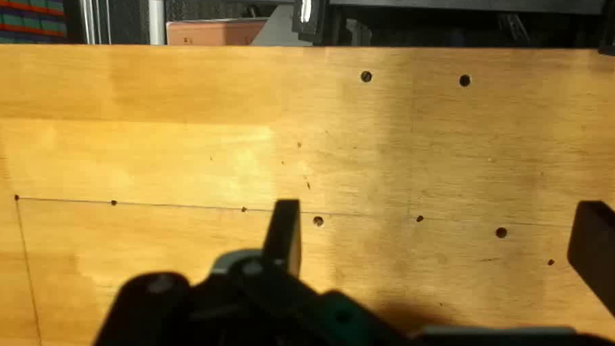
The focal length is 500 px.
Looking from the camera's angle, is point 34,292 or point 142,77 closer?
point 142,77

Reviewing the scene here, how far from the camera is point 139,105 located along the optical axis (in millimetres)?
482

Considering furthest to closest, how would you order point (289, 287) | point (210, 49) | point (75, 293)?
point (75, 293), point (210, 49), point (289, 287)

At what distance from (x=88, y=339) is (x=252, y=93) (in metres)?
0.31

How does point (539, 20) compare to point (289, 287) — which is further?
point (539, 20)

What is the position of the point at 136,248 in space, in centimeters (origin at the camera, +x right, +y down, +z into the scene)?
(-16.6, 7.5, 50.1)

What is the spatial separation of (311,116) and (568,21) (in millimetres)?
231

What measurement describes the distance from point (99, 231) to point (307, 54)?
0.882 ft

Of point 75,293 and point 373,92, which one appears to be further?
point 75,293

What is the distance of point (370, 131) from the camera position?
43.5 centimetres

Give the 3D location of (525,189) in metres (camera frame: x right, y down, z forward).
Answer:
(0.185, 0.013, 0.409)

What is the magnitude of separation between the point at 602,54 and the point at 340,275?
0.940 feet

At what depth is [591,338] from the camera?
8.9 centimetres

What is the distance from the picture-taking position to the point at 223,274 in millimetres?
120

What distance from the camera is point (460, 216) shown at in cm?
42.4

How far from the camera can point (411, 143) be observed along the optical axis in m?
0.43

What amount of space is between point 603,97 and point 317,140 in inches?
9.42

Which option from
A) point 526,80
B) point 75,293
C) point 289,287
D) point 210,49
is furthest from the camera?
point 75,293

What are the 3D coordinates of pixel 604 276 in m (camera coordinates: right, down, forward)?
(0.084, 0.029, 0.133)

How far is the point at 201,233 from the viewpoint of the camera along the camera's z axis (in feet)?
1.58

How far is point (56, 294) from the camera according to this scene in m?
0.53

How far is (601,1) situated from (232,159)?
0.34 metres

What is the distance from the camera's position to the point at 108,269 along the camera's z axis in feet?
1.68
